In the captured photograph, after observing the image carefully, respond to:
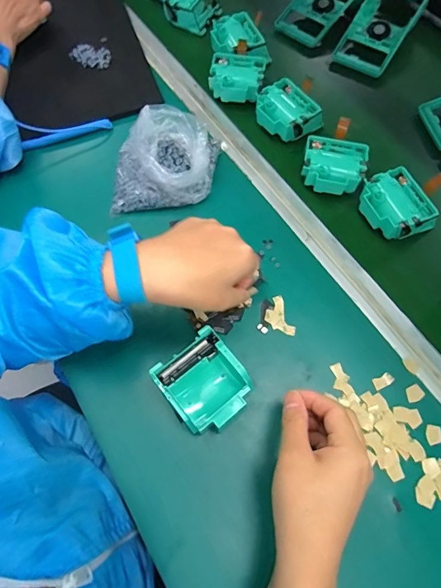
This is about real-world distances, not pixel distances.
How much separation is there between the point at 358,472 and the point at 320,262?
23.7 cm

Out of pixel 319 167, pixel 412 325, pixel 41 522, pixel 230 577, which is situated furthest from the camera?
pixel 319 167

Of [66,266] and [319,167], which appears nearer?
[66,266]

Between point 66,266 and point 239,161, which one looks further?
point 239,161

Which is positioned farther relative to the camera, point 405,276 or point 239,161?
point 239,161

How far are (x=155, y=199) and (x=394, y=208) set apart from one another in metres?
0.279

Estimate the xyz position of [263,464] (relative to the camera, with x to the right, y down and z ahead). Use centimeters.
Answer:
(4.0, 15.8, 37.9)

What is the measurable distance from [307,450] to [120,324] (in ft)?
0.599

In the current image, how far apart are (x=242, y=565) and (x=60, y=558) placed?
162mm

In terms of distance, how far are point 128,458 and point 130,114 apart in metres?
0.444

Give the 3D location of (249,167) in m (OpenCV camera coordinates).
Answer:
(0.038, -0.167, 0.519)

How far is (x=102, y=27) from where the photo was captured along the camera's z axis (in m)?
0.615

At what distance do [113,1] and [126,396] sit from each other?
0.648m

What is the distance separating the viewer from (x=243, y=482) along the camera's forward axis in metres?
0.376

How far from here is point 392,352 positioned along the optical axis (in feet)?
1.393

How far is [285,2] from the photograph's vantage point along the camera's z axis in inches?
25.01

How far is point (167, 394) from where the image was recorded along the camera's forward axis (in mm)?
372

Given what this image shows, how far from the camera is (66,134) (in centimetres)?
52.8

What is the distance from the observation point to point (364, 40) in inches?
23.99

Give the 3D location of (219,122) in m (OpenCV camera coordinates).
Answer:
(-0.002, -0.238, 0.546)

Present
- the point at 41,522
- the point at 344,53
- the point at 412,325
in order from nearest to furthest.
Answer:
the point at 41,522, the point at 412,325, the point at 344,53

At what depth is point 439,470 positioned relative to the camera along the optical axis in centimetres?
38.0

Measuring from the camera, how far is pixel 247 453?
1.264 ft
